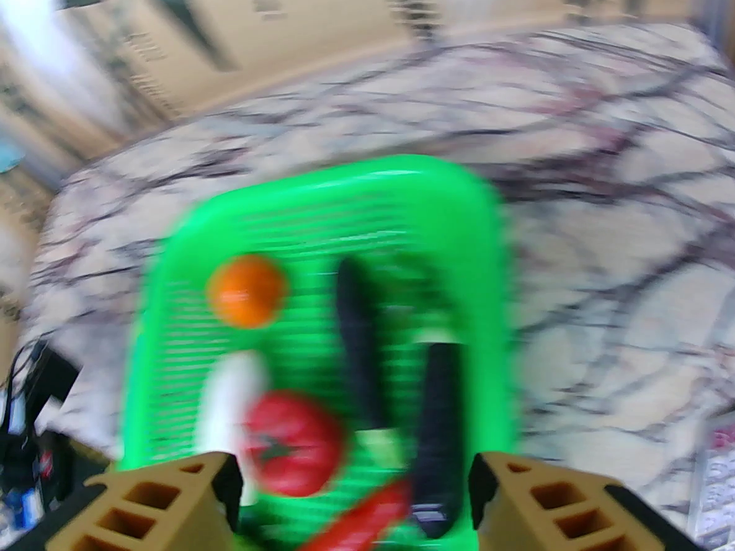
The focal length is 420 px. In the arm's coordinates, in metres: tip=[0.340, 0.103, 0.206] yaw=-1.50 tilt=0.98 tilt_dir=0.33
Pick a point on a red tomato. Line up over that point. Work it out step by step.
Red tomato: at (296, 442)
Where the gripper would land: (459, 430)
Gap right in the picture: about -0.101 m
Gap up in the picture: about -0.006 m
Picture right, in the arm's axes = (cos(yaw), sin(yaw)) = (cos(-1.50), sin(-1.50)) = (0.071, -0.997)
Picture up, in the arm's axes = (-sin(yaw), cos(yaw)) = (0.997, 0.071)
Move = gap right * picture right + gap up * picture up = -0.101 * (0.071, -0.997) + (-0.006) * (0.997, 0.071) = (-0.013, 0.100) m
Goal = tip + move = (0.340, 0.103) + (-0.013, 0.100) = (0.327, 0.203) m
Length of the move = sqrt((-0.013)^2 + 0.100^2) = 0.101 m
Lined up already (within 0.02 m)? 0.101 >= 0.02, so no
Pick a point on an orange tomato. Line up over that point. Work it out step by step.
Orange tomato: at (246, 291)
Where the gripper would land: (459, 430)
Gap right in the picture: about -0.162 m
Gap up in the picture: about 0.111 m
Picture right, in the arm's axes = (cos(yaw), sin(yaw)) = (cos(-1.50), sin(-1.50)) = (0.071, -0.997)
Picture up, in the arm's axes = (-sin(yaw), cos(yaw)) = (0.997, 0.071)
Move = gap right * picture right + gap up * picture up = -0.162 * (0.071, -0.997) + 0.111 * (0.997, 0.071) = (0.099, 0.169) m
Goal = tip + move = (0.340, 0.103) + (0.099, 0.169) = (0.439, 0.272) m
Length of the move = sqrt(0.099^2 + 0.169^2) = 0.196 m
Lined up already (within 0.02 m)? 0.196 >= 0.02, so no
